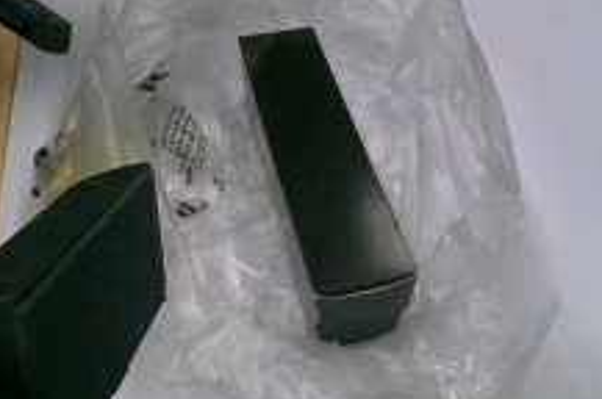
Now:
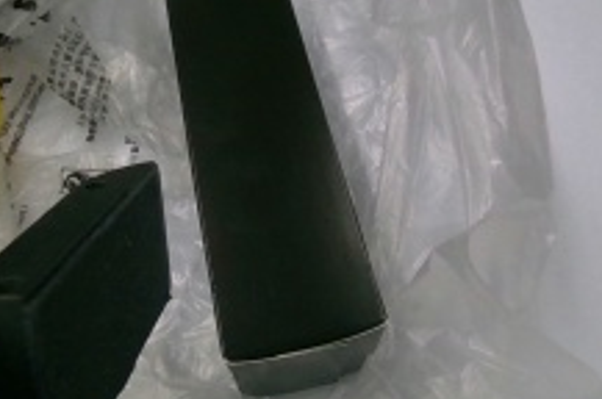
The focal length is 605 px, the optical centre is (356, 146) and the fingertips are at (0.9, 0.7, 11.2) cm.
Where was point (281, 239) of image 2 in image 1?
[346, 225]
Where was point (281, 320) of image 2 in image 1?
[351, 272]
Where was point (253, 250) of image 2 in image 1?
[328, 232]
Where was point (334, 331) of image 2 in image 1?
[387, 277]
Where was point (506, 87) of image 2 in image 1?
[485, 124]
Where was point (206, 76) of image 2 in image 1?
[284, 127]
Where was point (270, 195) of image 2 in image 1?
[335, 199]
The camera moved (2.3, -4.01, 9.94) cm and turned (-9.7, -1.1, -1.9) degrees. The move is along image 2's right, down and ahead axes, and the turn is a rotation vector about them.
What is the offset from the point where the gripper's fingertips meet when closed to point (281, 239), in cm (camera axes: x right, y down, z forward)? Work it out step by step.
In image 1: (346, 225)
Lens distortion: small
Corrected for the turn = (346, 225) rotated by (9.7, 1.1, 1.9) degrees = (357, 122)
Shift in y = 122 − 239 = -117 px
Pixels from centre = 122 − 146 = -24 px
Depth = (focal length × move down − pixels from centre × move ahead) / shift = (605 × (-4.01) − (-24) × 9.94) / (-117) = (-2426.05 − (-238.56)) / (-117) = -2187.49 / (-117) = 18.7 cm
Right of the camera = (x − centre x) × depth / focal length = (281 − 356) × 18.7 / 605 = -2.3 cm
Down from the camera = (y − centre y) × depth / focal length = (239 − 146) × 18.7 / 605 = 2.9 cm
From the fingertips = (right, down, depth) − fingertips = (-2.3, 2.9, 18.7) − (0.9, 0.7, 11.2) = (-3.2, 2.2, 7.5) cm
Is that point where the fingertips would close? no
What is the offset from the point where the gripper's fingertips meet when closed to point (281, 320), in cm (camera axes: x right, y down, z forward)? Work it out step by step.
In image 1: (351, 272)
Lens distortion: small
Corrected for the turn = (351, 272) rotated by (9.7, 1.1, 1.9) degrees = (360, 168)
Shift in y = 168 − 320 = -152 px
Pixels from centre = 168 − 146 = 22 px
Depth = (focal length × move down − pixels from centre × move ahead) / shift = (605 × (-4.01) − 22 × 9.94) / (-152) = (-2426.05 − 218.68) / (-152) = -2644.73 / (-152) = 17.4 cm
Right of the camera = (x − centre x) × depth / focal length = (281 − 356) × 17.4 / 605 = -2.2 cm
Down from the camera = (y − centre y) × depth / focal length = (320 − 146) × 17.4 / 605 = 5.0 cm
From the fingertips = (right, down, depth) − fingertips = (-2.2, 5.0, 17.4) − (0.9, 0.7, 11.2) = (-3.1, 4.3, 6.2) cm
Is that point where the fingertips would close? no
